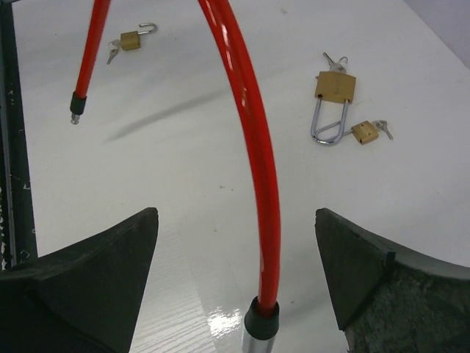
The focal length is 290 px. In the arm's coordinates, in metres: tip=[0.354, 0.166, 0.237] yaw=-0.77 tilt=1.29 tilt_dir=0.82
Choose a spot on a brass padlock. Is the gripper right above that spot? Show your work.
Brass padlock: pixel (364, 132)
Going straight down, the gripper lands at: (249, 269)
Gap right in the picture ≈ 0.166 m
Gap up in the picture ≈ 0.183 m
Picture right, in the arm's axes = (cos(yaw), sin(yaw)) = (cos(-0.77), sin(-0.77)) = (0.718, -0.696)
Picture up, in the arm's axes = (-sin(yaw), cos(yaw)) = (0.696, 0.718)
Move = gap right × picture right + gap up × picture up = 0.166 × (0.718, -0.696) + 0.183 × (0.696, 0.718) = (0.247, 0.016) m
Target = tip + move = (0.354, 0.166) + (0.247, 0.016) = (0.601, 0.182) m
Length of the move = √(0.247² + 0.016²) = 0.248 m
Lined up (within 0.02 m)? 0.248 ≥ 0.02, so no
